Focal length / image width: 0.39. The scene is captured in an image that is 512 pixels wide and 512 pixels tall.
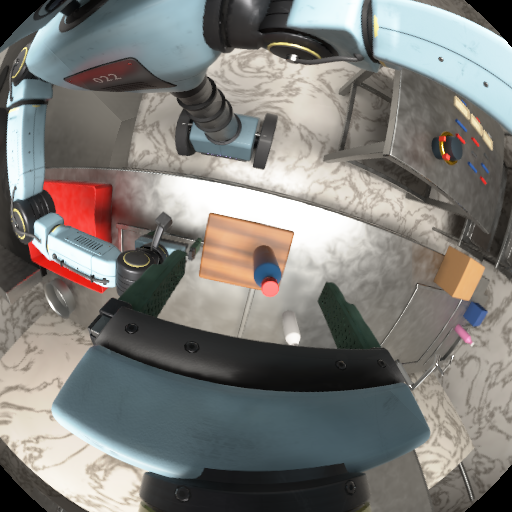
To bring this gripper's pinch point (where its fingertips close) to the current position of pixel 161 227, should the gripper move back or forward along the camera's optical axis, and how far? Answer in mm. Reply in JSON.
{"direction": "forward", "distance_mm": 180}

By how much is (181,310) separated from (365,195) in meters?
1.471

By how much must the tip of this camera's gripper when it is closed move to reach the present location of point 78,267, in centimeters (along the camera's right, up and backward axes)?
(-30.6, -0.2, -9.5)

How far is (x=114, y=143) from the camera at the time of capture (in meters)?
0.983

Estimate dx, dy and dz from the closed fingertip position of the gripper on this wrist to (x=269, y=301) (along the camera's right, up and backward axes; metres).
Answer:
(0.046, -0.138, -0.513)

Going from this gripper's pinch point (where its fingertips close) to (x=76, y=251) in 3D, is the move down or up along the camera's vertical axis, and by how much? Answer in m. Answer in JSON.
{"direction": "up", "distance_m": 0.025}

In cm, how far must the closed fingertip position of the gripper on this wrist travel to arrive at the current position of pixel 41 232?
40.7

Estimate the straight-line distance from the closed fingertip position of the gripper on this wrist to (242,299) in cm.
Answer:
52.8

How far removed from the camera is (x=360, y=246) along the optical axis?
58.6cm

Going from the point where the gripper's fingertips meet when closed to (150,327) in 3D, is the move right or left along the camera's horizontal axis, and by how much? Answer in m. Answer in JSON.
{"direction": "left", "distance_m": 0.034}

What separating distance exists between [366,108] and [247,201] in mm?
1417

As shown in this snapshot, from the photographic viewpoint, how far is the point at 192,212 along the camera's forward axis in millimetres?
548

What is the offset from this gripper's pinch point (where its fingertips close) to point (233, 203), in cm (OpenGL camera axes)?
(-6.3, 16.4, -38.7)

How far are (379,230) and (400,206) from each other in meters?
1.205

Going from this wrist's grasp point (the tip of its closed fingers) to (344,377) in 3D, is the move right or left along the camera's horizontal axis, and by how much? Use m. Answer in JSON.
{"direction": "right", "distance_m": 0.029}

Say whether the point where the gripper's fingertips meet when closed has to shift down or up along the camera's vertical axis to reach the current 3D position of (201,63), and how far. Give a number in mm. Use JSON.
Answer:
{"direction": "up", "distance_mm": 250}

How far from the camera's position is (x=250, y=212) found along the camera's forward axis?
0.549 meters

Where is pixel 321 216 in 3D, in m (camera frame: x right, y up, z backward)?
(0.191, 0.115, -0.551)

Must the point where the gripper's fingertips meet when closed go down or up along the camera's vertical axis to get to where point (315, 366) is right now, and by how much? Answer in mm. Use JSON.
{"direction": "down", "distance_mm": 19}

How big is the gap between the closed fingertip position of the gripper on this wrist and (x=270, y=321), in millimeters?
594
